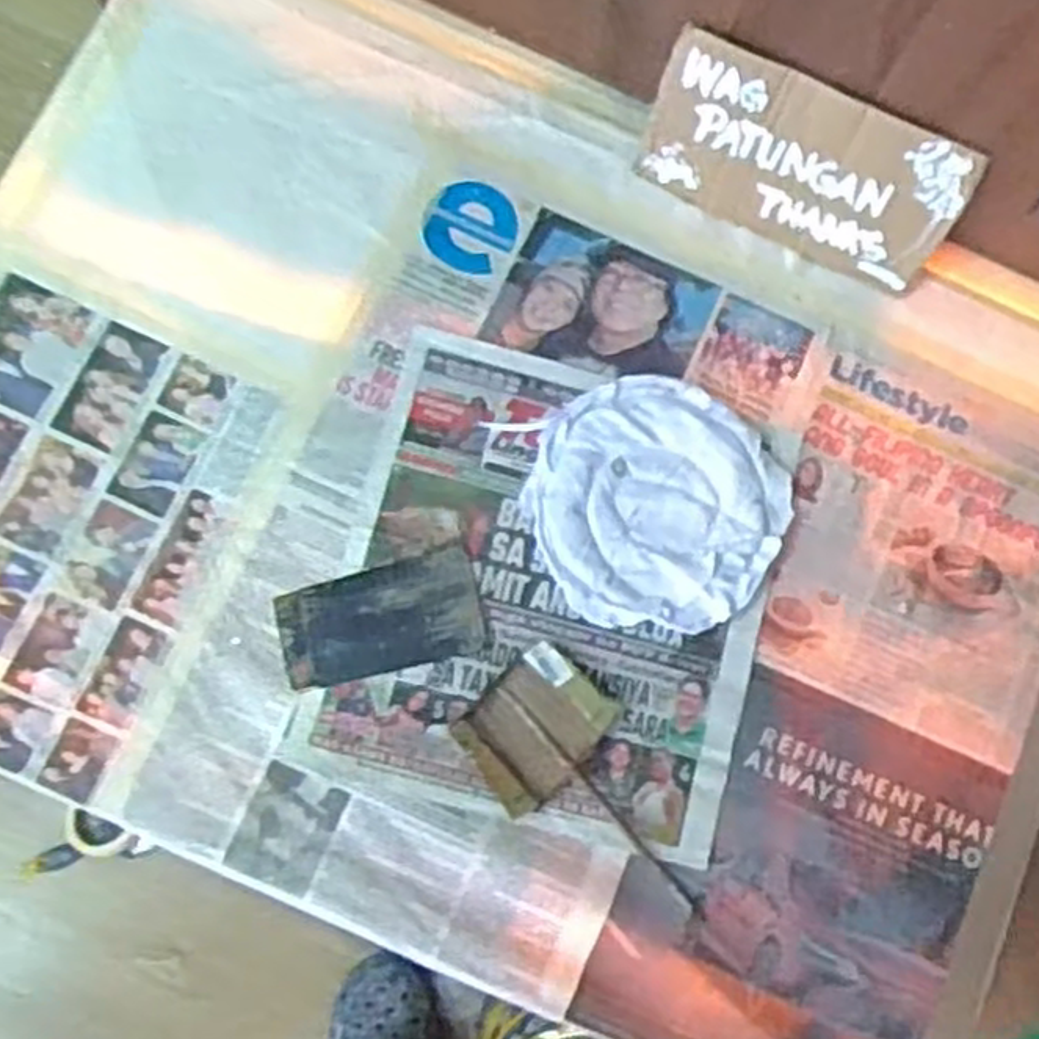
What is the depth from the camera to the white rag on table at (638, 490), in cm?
76.6
